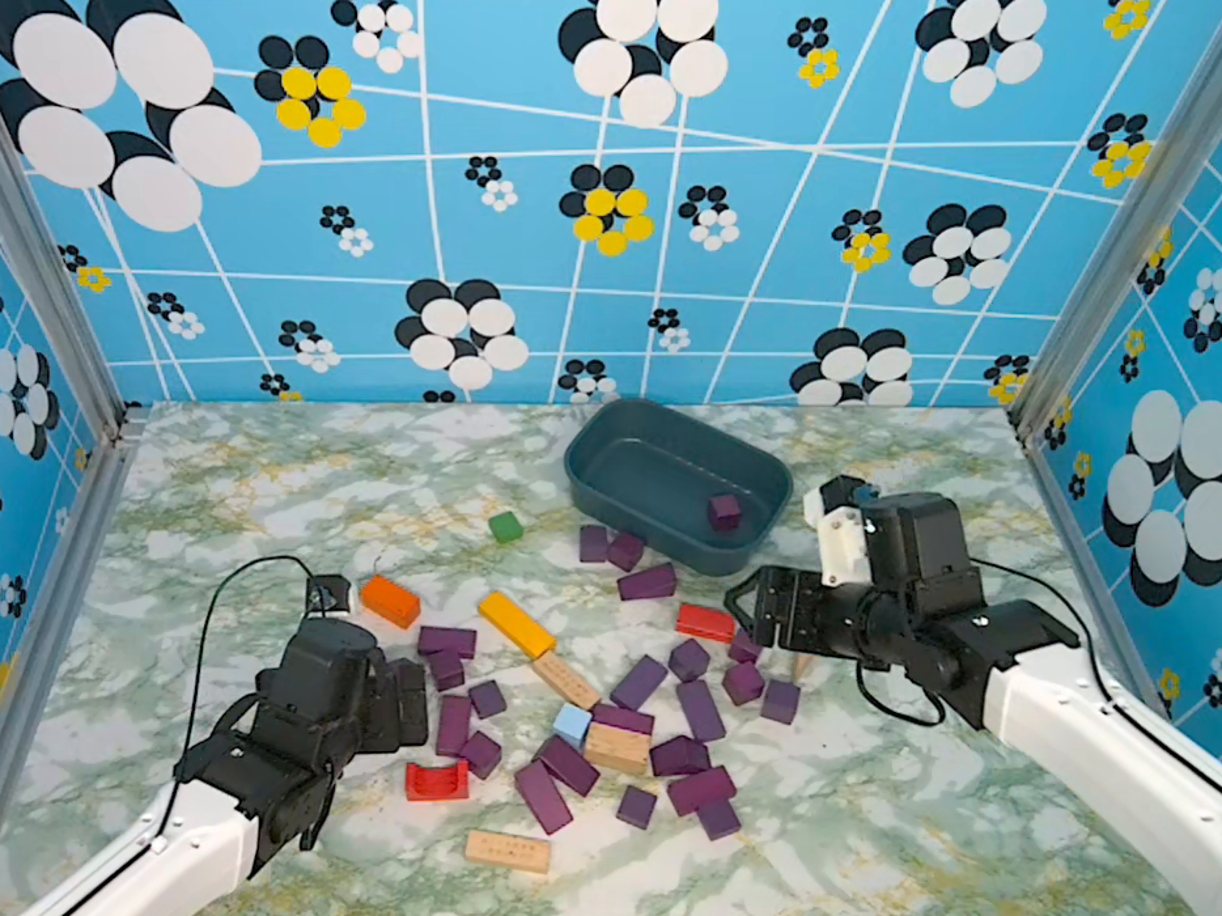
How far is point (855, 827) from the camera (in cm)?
89.6
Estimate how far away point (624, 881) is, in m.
0.867
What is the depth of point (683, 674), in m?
0.989
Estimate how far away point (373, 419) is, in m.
1.228
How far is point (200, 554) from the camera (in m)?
1.097
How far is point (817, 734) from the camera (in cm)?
95.3
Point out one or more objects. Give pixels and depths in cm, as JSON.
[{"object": "purple flat brick", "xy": [687, 792], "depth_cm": 91.7}, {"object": "natural wood square brick", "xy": [607, 747], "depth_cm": 91.8}, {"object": "natural wood brick", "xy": [493, 847], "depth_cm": 87.1}, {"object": "small purple front cube", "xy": [635, 809], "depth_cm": 89.9}, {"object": "yellow long brick", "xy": [516, 624], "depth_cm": 103.0}, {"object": "small purple cube", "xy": [717, 818], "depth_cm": 89.4}]
